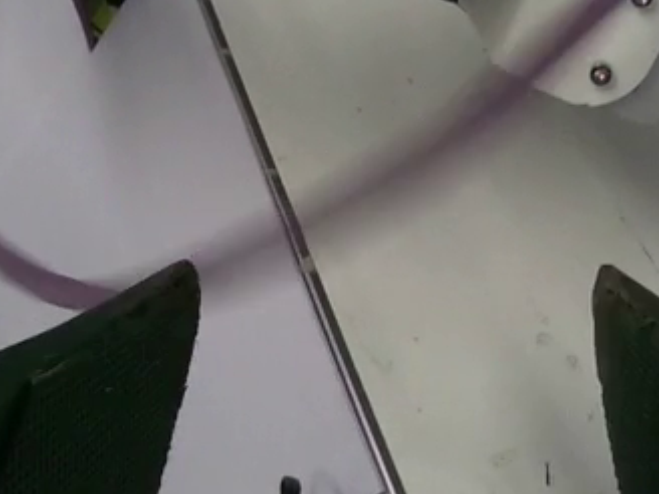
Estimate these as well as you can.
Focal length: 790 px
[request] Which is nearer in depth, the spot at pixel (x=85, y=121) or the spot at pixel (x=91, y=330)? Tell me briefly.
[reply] That's the spot at pixel (x=91, y=330).
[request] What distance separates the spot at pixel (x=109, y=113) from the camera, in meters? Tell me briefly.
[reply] It's roughly 0.592 m from the lens.
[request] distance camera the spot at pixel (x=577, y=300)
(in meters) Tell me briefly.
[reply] Close to 0.306 m.
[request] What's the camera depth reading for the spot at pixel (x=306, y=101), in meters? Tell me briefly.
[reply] Depth: 0.434 m.
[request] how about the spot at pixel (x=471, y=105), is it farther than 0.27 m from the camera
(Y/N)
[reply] Y
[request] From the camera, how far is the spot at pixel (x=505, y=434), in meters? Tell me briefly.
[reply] The camera is 0.326 m from the spot at pixel (x=505, y=434).
